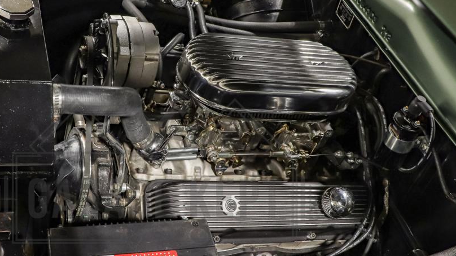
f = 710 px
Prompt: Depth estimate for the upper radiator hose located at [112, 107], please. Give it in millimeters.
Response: Around 1297 mm.

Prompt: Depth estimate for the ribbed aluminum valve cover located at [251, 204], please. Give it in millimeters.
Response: Around 1471 mm.

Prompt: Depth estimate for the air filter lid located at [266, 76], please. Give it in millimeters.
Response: Around 1400 mm.

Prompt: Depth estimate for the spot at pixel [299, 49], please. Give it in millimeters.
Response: Around 1508 mm.

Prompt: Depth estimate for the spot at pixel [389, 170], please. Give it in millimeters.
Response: Around 1515 mm.

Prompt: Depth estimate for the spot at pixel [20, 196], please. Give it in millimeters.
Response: Around 1203 mm.

